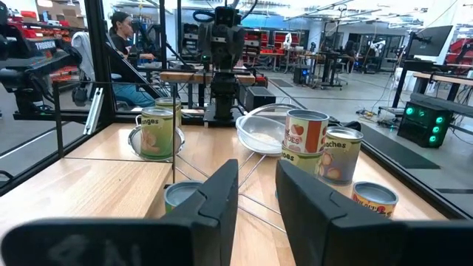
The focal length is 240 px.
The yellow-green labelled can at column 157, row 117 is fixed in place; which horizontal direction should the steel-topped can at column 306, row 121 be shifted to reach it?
Left

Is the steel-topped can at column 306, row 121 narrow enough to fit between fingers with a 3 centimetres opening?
No

